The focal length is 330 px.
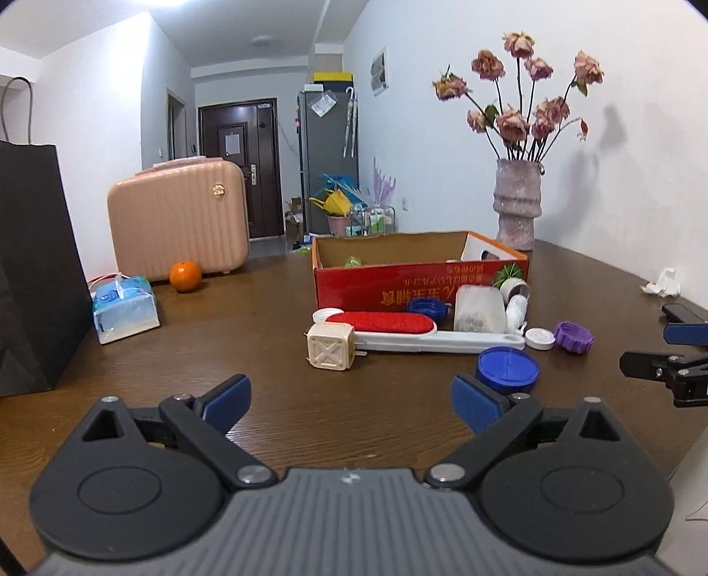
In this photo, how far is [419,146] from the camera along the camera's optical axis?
5.800 feet

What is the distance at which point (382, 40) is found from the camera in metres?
1.92

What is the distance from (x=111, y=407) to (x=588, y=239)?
1.01m

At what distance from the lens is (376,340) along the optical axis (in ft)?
1.15

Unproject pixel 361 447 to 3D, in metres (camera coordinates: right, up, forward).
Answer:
(0.007, -0.115, 0.233)

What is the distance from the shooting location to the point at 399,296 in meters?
0.45

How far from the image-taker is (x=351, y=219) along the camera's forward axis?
2.52 meters

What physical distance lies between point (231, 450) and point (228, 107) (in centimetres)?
515.3

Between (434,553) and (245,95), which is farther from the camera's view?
(245,95)

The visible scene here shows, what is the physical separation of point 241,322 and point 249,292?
4.70 inches

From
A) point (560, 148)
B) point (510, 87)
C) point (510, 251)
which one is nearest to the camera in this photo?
point (510, 251)

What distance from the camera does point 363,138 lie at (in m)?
2.83

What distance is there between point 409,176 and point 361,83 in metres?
1.39

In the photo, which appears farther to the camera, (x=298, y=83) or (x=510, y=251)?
(x=298, y=83)

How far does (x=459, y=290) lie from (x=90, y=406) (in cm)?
46.9

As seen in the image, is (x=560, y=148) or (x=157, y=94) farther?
(x=157, y=94)

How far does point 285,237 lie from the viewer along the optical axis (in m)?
4.75

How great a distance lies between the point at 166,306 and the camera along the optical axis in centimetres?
50.5

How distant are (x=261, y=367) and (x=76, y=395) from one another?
233 millimetres

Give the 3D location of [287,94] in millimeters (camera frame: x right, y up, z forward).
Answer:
(-939, 2943, 4115)

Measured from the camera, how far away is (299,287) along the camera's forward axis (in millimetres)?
564

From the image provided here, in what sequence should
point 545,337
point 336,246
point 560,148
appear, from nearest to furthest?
1. point 545,337
2. point 336,246
3. point 560,148

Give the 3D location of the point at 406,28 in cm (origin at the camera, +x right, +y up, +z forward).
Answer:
(34.0, 166.0, 152.9)
